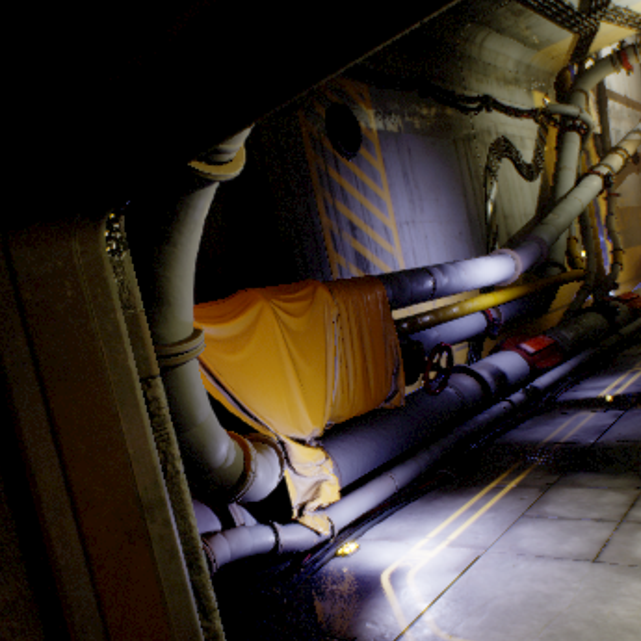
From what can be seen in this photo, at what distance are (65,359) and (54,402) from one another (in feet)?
0.36

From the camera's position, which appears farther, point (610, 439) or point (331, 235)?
point (331, 235)

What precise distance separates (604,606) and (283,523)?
272 cm

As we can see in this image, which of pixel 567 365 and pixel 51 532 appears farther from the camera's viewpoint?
pixel 567 365

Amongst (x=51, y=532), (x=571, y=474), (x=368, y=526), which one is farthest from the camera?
(x=571, y=474)

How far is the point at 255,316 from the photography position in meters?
5.60

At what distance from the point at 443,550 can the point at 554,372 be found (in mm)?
6381

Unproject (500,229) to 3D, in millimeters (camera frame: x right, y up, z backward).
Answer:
(3789, 1866, -14053)

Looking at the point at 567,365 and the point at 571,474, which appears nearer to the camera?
the point at 571,474

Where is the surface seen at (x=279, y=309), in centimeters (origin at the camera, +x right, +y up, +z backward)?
(-44, 8, -593)

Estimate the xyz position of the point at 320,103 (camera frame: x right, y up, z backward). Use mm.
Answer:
(-85, 3164, -9410)

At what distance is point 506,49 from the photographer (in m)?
15.4

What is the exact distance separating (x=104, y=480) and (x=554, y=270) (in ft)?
46.2

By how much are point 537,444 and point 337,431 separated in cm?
249

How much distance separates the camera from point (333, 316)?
258 inches

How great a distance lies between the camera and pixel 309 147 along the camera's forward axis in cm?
900

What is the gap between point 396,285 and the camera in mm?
7844

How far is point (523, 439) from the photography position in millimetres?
7801

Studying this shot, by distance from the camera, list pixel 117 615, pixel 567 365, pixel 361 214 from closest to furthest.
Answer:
pixel 117 615
pixel 361 214
pixel 567 365

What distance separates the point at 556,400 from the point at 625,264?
14.0 meters

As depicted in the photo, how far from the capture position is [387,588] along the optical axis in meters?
4.33

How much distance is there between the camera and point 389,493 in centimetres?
612

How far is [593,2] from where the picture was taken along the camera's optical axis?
14015 millimetres
